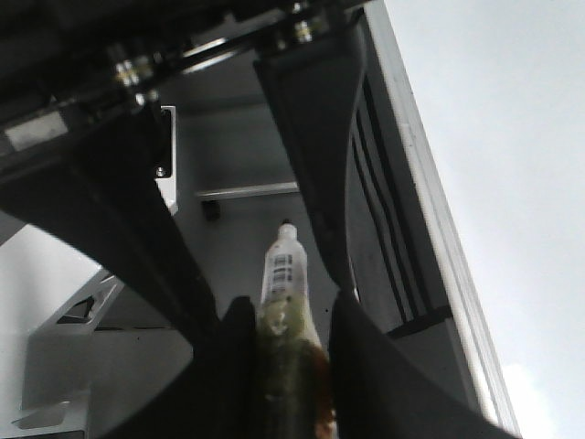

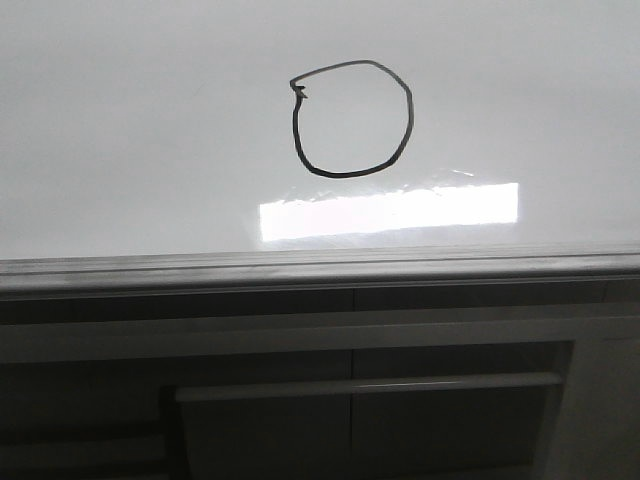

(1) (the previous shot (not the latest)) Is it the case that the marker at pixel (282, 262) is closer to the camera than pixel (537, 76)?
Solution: Yes
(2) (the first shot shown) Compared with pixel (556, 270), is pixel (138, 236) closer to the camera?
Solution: Yes
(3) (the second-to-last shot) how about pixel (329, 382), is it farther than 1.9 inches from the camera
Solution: Yes
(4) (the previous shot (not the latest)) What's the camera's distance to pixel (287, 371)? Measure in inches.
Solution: 3.5
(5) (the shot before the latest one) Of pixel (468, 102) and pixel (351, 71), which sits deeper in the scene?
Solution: pixel (468, 102)
